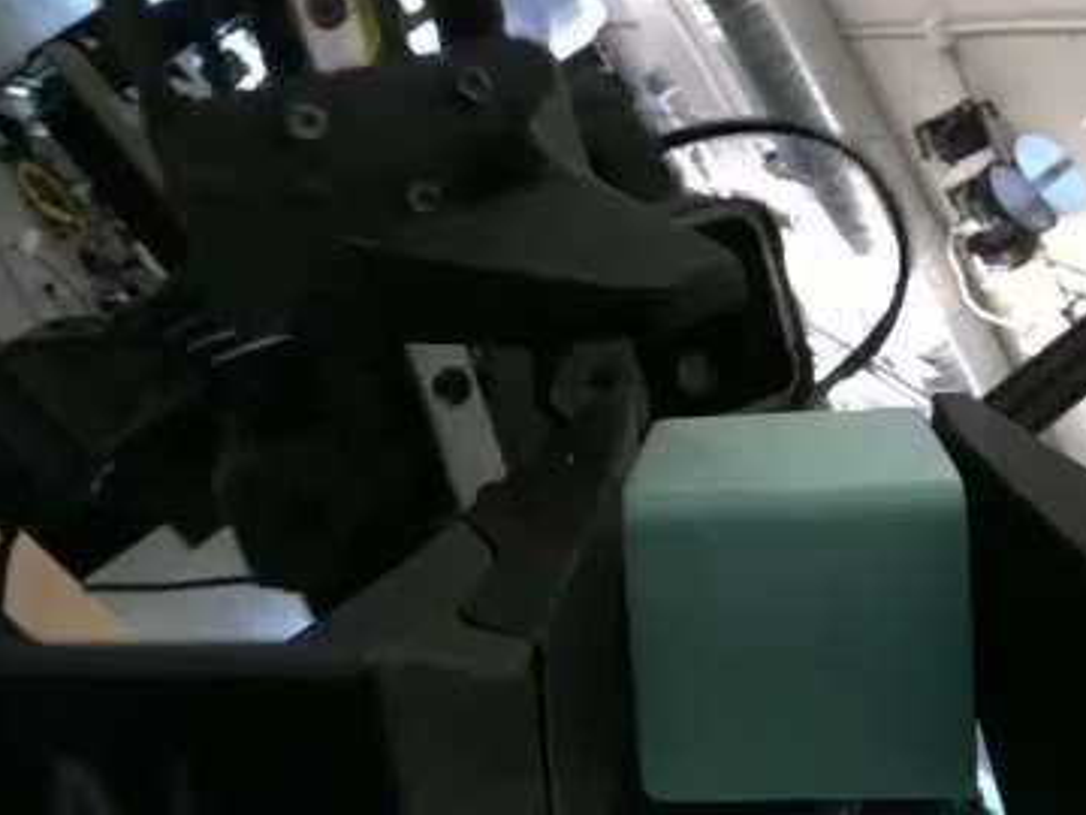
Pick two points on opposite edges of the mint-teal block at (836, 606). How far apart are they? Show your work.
Physical size ≈ 2.8 cm
Edge pixels: (629, 613), (967, 602)
Apparent size = √((967 - 629)² + (613 - 602)²) = 338 px
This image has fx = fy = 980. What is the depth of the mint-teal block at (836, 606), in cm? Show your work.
Depth = focal length · physical size / apparent size = 980 · 2.8 / 338 = 8.1 cm
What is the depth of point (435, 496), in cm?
16.7
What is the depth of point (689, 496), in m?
0.083
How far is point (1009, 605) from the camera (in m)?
0.078
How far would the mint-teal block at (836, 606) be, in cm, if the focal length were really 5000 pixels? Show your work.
Depth = focal length · physical size / apparent size = 5000 · 2.8 / 338 = 41.4 cm
